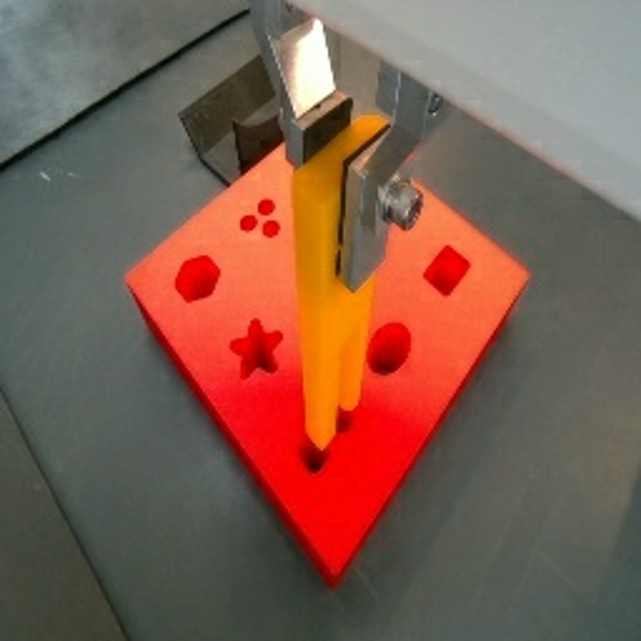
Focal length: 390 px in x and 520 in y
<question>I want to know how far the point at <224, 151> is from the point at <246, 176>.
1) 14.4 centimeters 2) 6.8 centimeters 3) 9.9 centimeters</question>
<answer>3) 9.9 centimeters</answer>
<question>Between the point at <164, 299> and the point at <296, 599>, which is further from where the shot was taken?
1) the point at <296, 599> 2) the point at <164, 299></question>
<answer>2) the point at <164, 299></answer>
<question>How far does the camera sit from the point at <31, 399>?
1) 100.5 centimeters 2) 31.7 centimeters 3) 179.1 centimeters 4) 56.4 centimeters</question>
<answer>2) 31.7 centimeters</answer>
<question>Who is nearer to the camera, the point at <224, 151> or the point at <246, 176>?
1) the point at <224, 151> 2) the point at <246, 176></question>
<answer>2) the point at <246, 176></answer>
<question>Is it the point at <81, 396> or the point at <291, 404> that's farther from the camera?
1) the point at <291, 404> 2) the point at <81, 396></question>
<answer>2) the point at <81, 396></answer>
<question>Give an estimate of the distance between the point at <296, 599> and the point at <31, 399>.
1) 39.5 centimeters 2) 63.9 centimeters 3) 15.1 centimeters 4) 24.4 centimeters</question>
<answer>4) 24.4 centimeters</answer>
